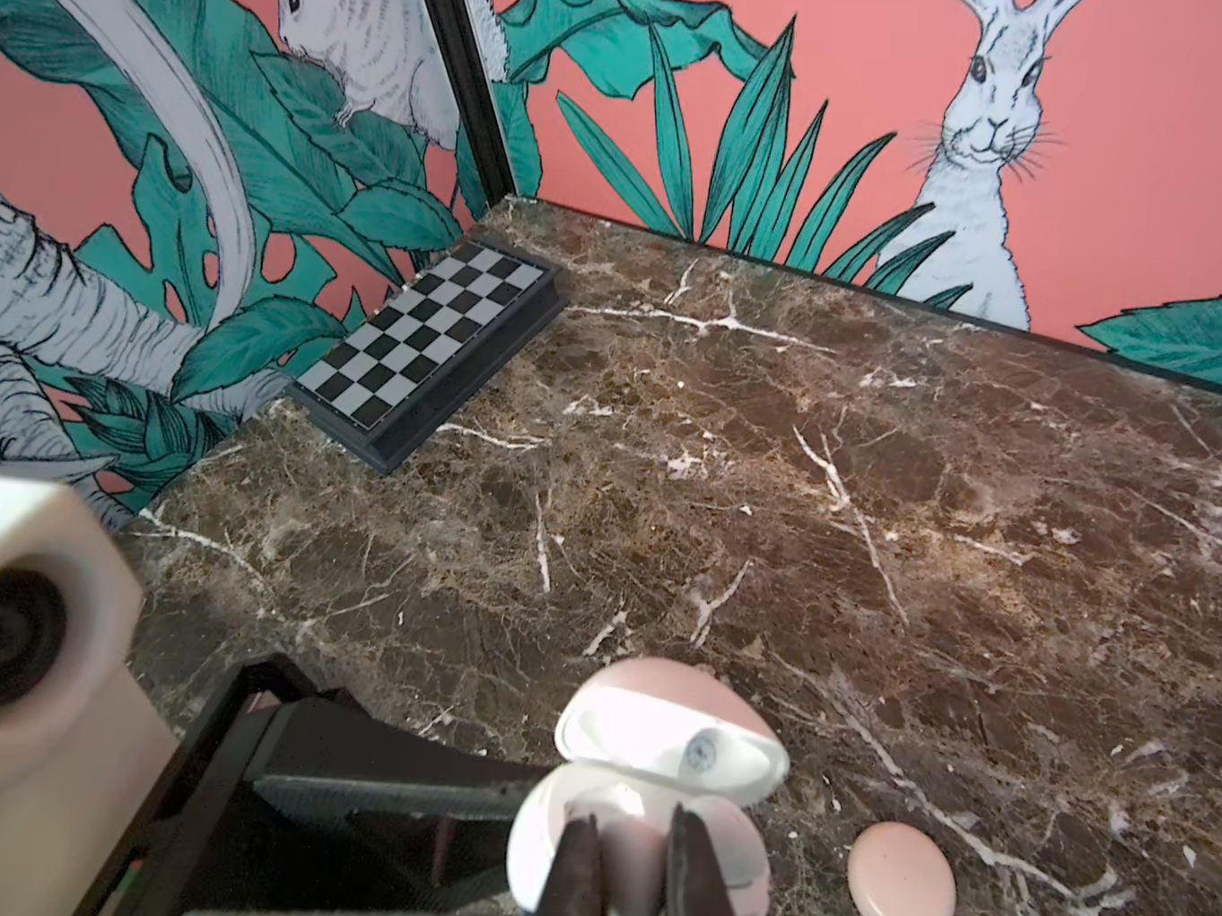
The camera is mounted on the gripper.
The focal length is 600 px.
After the wrist spins the camera 180 degrees about its viewing axis, where does the black-and-grey chessboard at <419, 357> appear, right or left?
(A) right
(B) left
Answer: A
Does a leftward nudge carry the black-and-grey chessboard at <419, 357> toward the centre or away from the centre of the image?
(A) away from the centre
(B) toward the centre
Answer: A
To look directly at the pink round disc, should a person facing the camera head-on turn left or right?
(A) left
(B) right
Answer: A
Bucketing x into two bins where bin 0 is the right half, which does the pink round disc fall in, column 0 or column 1?
(A) column 1
(B) column 0
Answer: B
Scanned at equal distance, which of the black-and-grey chessboard at <419, 357> or the pink round disc would fill more pixels of a time-of-flight sensor's image?
(A) the pink round disc
(B) the black-and-grey chessboard
Answer: B
